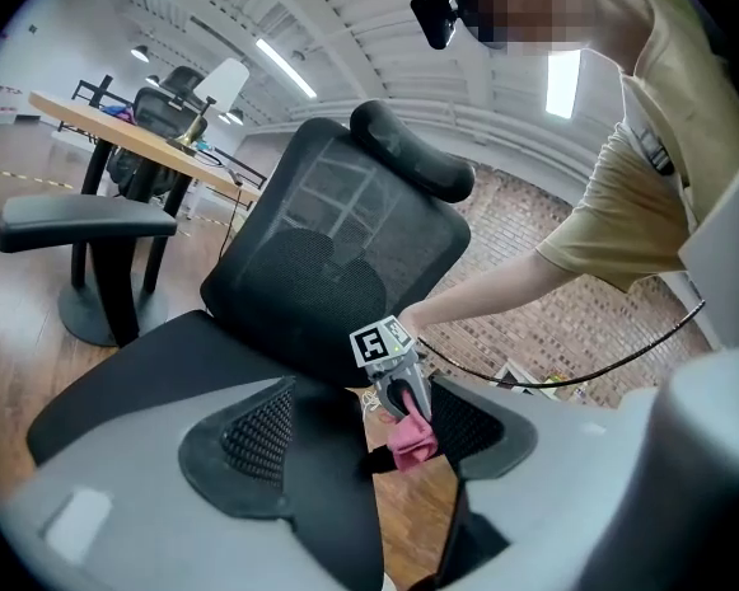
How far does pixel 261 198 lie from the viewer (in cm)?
33.8

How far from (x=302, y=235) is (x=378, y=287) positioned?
20.1 centimetres

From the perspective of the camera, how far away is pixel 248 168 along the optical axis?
2.997 meters

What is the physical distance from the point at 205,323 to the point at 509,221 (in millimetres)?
2241

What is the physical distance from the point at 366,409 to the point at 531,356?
1.457 metres

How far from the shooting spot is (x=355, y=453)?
0.318 meters

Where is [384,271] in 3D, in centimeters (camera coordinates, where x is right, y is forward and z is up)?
(3.5, 43.2, 5.5)

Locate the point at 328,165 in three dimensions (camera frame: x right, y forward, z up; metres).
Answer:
(-0.089, 0.372, 0.290)

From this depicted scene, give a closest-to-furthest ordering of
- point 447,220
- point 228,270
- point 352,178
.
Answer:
1. point 228,270
2. point 352,178
3. point 447,220

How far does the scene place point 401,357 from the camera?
30.0 centimetres

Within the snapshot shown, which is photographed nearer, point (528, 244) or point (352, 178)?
point (352, 178)

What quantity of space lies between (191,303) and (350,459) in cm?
115.2

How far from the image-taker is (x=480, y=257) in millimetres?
1669

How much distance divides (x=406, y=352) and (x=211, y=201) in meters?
4.148

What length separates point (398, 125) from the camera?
382 millimetres

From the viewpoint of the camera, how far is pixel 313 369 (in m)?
0.453

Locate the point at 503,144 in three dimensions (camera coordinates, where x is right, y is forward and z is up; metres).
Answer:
(1.381, 1.403, 1.517)

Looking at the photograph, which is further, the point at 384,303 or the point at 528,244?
the point at 528,244

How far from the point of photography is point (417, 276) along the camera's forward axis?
0.460 m

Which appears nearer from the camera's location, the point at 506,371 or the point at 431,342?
the point at 506,371

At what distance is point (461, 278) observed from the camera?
5.686 feet

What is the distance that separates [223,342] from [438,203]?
0.616 m

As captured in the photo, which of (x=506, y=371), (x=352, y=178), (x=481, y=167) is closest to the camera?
(x=352, y=178)
